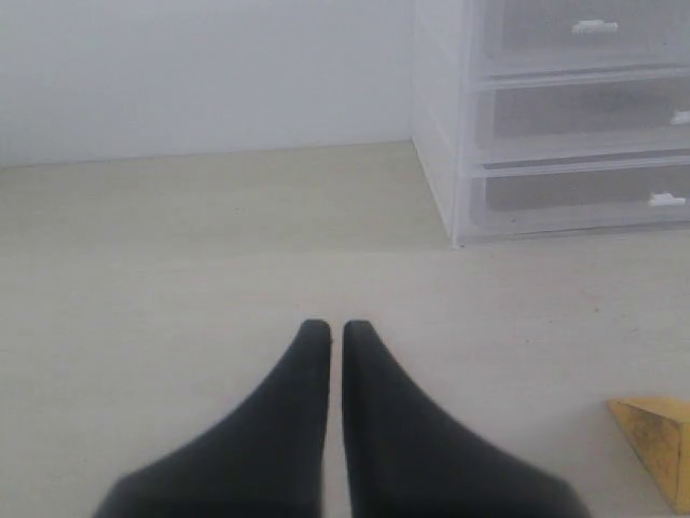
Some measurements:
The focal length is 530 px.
Seen from the camera, the surface at 404,351 lies at a depth of 38.2cm.
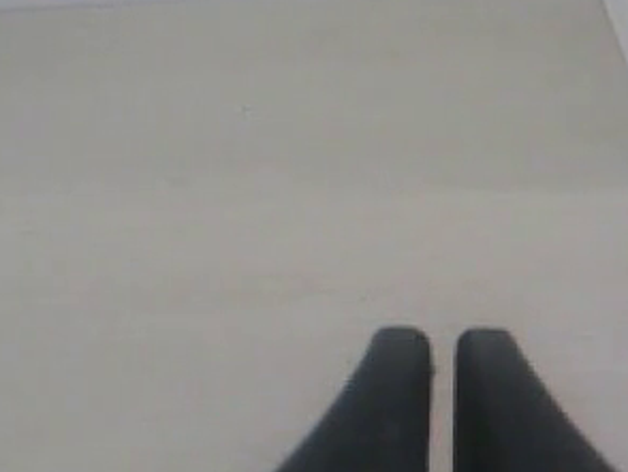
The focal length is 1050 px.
Seen from the camera, the surface at 107,355 lies at a depth of 42.9cm.
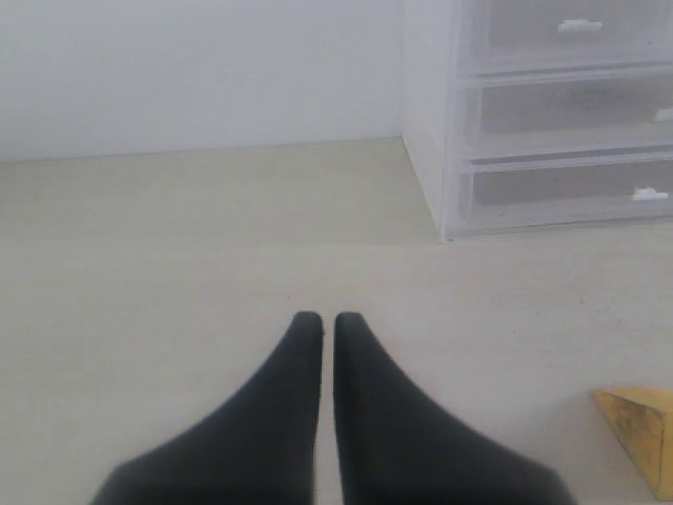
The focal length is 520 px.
Seen from the camera, the surface at 104,58 lies at a depth of 61.5cm.
